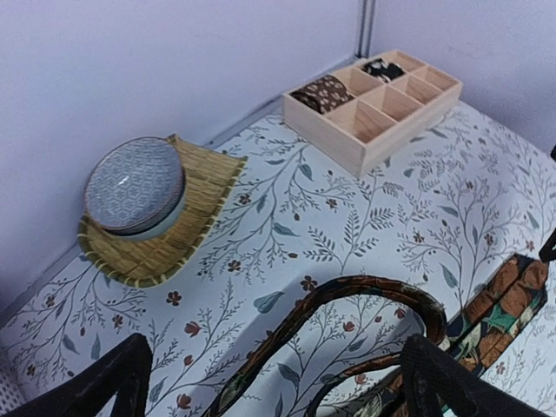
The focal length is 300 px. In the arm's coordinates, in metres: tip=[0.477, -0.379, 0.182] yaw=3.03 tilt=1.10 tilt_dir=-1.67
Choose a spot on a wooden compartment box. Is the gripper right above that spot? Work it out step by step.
Wooden compartment box: pixel (363, 130)
Going straight down, the gripper lands at: (285, 381)
Error right in the image: about 0.122 m
Error up in the image: about 0.317 m
Image right, in the arm's axes = (cos(yaw), sin(yaw)) = (cos(3.03), sin(3.03)) = (-0.994, 0.111)
Image up, in the arm's axes = (-sin(yaw), cos(yaw)) = (-0.111, -0.994)
Move = error right * image right + error up * image up = 0.122 * (-0.994, 0.111) + 0.317 * (-0.111, -0.994) = (-0.156, -0.302) m
Target = tip + move = (0.477, -0.379) + (-0.156, -0.302) = (0.321, -0.681) m
Length of the move = sqrt((-0.156)^2 + (-0.302)^2) = 0.340 m
Lined up (within 0.02 m)? 0.340 >= 0.02, so no
